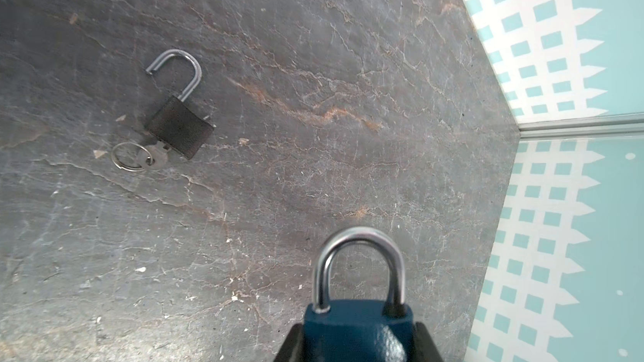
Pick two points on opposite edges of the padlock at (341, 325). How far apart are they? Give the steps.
Real size ≈ 3.5 cm
Endpoints: (304, 325), (412, 325)
Size in the image = 412 - 304 = 108 px
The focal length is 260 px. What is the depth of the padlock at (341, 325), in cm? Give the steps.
Distance from the camera = focal length · real size / size in the image = 260 · 3.5 / 108 = 8.4 cm
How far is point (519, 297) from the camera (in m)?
0.567
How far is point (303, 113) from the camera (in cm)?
25.2
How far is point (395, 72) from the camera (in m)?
0.333
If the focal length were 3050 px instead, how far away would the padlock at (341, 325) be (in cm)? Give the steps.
Distance from the camera = focal length · real size / size in the image = 3050 · 3.5 / 108 = 98.8 cm
